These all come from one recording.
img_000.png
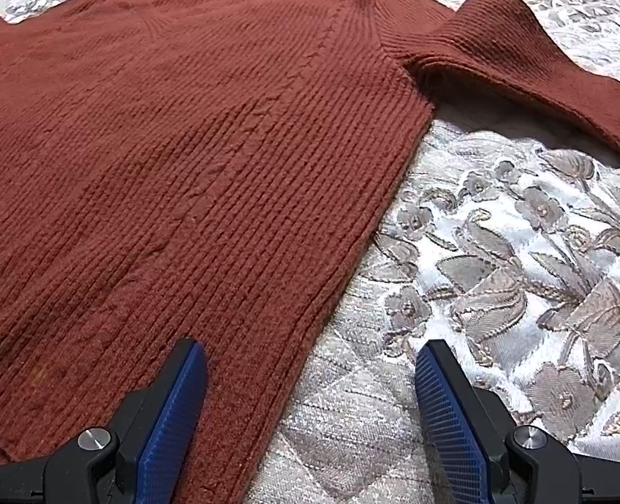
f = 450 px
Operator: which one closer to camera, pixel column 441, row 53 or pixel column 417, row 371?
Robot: pixel column 417, row 371
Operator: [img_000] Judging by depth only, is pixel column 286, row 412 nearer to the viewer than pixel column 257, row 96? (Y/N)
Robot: Y
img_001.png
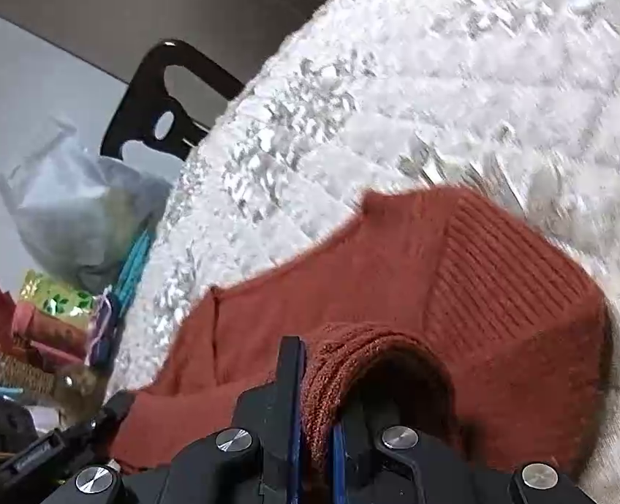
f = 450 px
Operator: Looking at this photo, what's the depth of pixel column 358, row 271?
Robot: 20.9 centimeters
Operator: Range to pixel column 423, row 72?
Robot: 25.2 centimeters
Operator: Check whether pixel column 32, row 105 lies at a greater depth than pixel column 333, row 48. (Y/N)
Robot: Y
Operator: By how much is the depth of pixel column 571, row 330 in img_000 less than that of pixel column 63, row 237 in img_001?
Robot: 75.0 centimeters
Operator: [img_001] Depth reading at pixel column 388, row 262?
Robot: 19.2 centimeters
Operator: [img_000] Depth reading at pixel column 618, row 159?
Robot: 18.1 centimeters
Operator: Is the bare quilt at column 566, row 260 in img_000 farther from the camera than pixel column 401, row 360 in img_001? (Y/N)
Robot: Y
